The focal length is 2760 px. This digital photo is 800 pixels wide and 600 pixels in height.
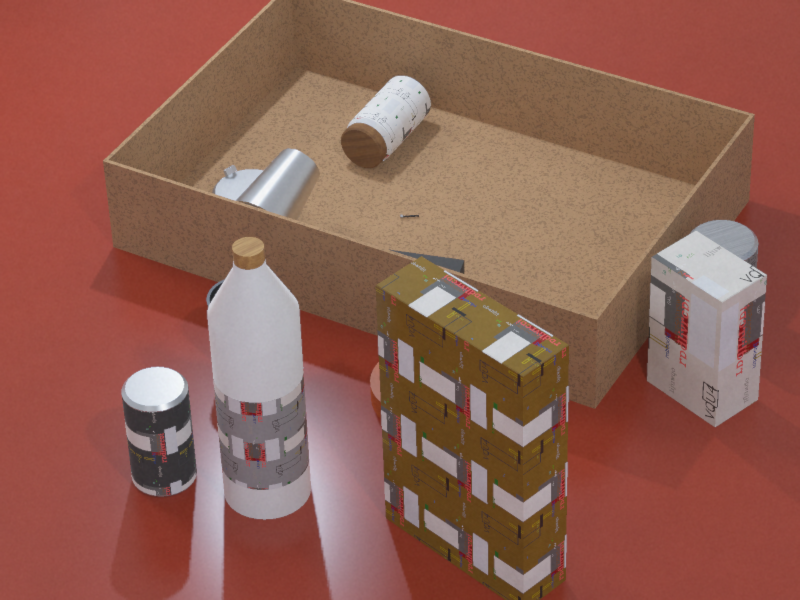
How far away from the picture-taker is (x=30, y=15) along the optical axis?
11.377ft

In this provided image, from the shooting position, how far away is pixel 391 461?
268.3cm

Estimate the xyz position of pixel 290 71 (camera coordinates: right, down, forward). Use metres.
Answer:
(-0.133, -0.277, 3.347)

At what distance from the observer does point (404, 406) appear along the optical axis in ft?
8.587

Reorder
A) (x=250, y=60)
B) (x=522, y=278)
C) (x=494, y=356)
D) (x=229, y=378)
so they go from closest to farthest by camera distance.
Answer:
(x=494, y=356) → (x=229, y=378) → (x=522, y=278) → (x=250, y=60)

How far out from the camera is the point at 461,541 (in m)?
2.658

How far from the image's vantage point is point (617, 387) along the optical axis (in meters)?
2.886

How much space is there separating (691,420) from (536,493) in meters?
0.341

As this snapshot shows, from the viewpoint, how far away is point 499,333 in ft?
8.183

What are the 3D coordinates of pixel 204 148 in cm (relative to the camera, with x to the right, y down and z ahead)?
(-22.8, -17.6, 321.0)

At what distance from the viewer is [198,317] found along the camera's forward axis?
9.827 feet

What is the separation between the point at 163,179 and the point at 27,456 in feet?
1.168

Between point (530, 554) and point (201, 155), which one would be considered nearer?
point (530, 554)

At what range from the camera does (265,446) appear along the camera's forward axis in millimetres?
2686

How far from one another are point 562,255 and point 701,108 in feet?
0.750

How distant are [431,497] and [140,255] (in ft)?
1.907

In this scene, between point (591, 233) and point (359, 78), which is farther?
point (359, 78)
